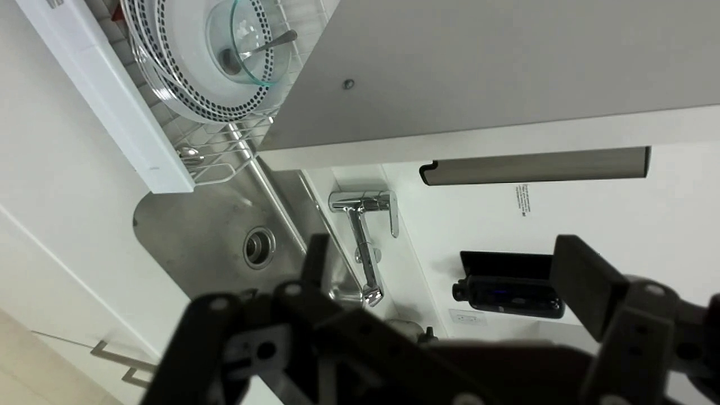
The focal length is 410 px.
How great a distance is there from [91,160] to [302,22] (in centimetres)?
50.7

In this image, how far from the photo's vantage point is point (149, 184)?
0.629m

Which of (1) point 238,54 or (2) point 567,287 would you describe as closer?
(2) point 567,287

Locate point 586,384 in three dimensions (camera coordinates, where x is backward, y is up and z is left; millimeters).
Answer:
(-74, -32, -40)

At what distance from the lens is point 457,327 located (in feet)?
4.755

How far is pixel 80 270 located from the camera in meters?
0.575

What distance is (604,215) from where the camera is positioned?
3.002 feet

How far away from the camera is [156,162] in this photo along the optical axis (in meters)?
0.589

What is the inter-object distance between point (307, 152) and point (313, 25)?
73.6cm

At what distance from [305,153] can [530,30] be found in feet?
0.442

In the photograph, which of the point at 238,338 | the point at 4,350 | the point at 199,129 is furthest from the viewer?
the point at 4,350

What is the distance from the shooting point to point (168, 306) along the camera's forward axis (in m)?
0.691

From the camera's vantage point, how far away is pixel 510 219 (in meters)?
1.027

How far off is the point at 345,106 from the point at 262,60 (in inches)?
23.94

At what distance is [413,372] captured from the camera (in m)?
0.077

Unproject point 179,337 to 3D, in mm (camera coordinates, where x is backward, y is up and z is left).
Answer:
(-95, -31, 42)

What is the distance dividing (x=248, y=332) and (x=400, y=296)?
1372 millimetres

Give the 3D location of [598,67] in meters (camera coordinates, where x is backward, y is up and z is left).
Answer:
(-0.178, 0.059, -0.101)

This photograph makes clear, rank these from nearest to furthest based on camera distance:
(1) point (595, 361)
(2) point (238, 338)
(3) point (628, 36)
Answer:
(1) point (595, 361)
(2) point (238, 338)
(3) point (628, 36)

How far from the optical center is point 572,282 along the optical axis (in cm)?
14.4

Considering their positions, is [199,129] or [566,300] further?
[199,129]

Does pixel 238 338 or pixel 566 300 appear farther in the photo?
pixel 566 300

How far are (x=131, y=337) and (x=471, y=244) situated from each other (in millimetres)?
830
